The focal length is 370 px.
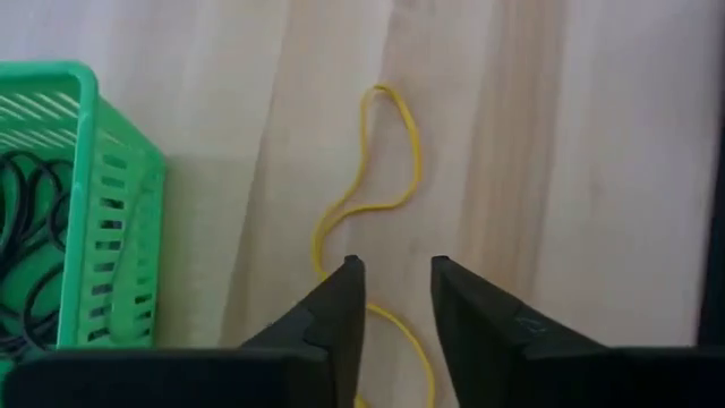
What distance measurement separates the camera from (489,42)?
0.160 meters

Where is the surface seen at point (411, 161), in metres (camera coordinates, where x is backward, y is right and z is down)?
(-0.157, 0.020, -0.020)

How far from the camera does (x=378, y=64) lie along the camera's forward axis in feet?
0.533

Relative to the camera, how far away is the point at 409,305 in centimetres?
15.2

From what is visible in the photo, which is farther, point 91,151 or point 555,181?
point 555,181

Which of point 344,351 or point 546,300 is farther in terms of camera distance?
point 546,300

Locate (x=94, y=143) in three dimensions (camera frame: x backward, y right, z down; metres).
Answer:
(-0.110, -0.082, -0.019)

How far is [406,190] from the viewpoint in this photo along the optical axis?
15.6 cm

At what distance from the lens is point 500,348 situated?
63 mm

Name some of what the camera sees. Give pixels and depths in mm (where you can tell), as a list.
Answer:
- yellow rubber band (380,181)
- green basket (79,204): 106 mm

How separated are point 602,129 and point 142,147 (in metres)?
0.187

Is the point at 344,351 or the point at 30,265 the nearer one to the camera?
the point at 344,351

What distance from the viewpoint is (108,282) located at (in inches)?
4.67

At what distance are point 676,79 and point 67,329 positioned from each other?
239mm

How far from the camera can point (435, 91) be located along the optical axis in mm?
160

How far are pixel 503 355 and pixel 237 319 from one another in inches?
4.88

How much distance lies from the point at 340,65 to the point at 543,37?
90mm

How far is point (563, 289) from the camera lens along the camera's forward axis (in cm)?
14.9
